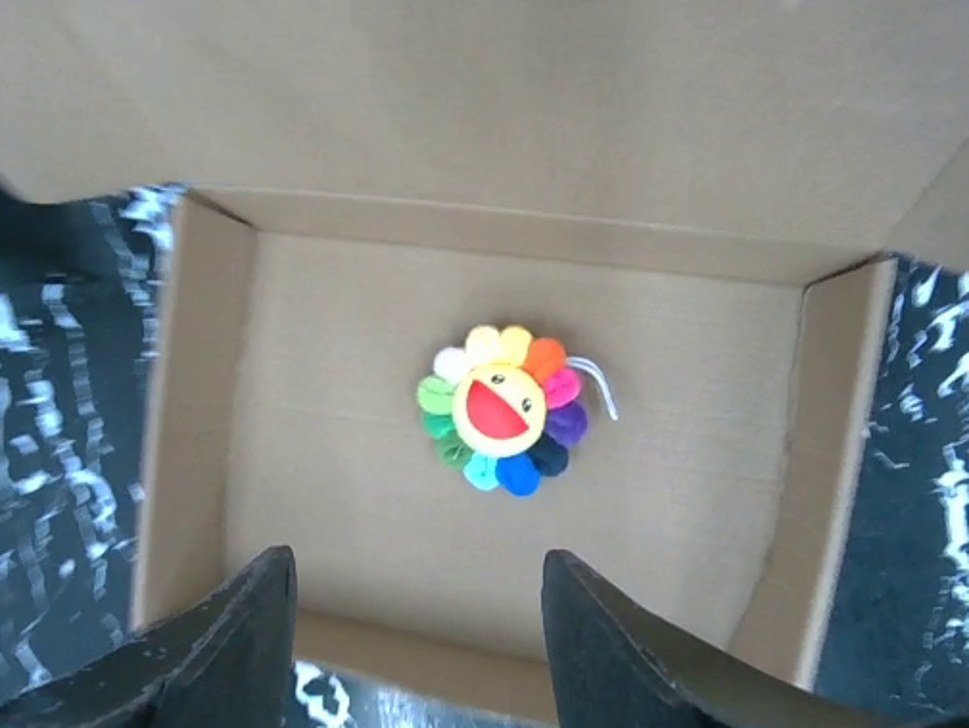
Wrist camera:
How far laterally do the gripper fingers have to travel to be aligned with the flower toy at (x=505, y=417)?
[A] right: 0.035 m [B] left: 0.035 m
A
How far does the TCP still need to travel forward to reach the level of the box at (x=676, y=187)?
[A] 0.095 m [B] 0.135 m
B
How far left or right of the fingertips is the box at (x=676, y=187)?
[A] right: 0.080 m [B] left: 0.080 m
A
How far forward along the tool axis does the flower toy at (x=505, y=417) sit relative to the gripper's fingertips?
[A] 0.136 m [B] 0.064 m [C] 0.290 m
A
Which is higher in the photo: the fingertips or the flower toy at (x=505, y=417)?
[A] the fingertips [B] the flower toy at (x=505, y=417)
B
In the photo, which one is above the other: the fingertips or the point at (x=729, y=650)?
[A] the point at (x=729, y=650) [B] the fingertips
B
